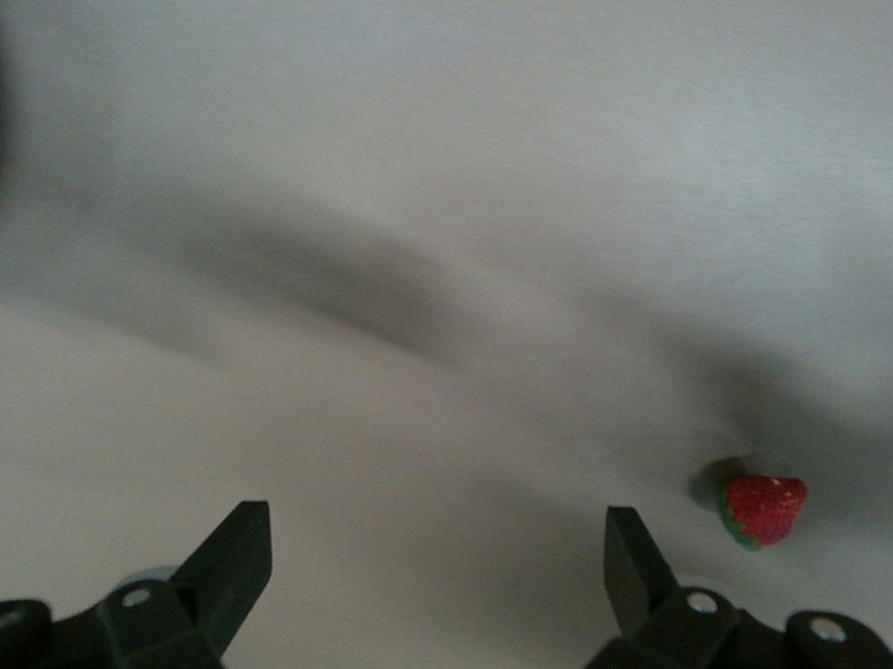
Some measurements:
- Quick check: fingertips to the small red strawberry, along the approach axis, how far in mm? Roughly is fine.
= 75
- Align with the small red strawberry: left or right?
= right
